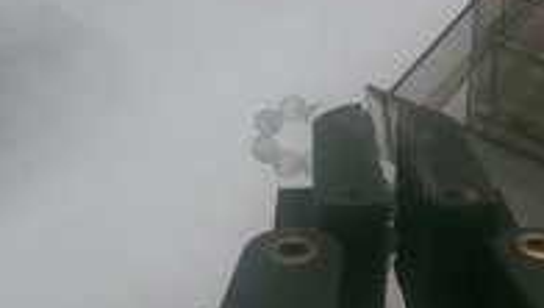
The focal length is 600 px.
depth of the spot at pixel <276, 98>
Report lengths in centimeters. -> 31.0 centimeters
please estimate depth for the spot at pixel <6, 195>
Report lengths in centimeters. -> 30.0 centimeters
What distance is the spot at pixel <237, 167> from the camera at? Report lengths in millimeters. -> 283 millimeters
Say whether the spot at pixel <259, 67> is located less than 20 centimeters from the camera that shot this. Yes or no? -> no
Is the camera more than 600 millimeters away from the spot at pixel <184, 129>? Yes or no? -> no
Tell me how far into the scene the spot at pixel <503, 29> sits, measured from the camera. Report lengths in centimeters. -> 19.7 centimeters
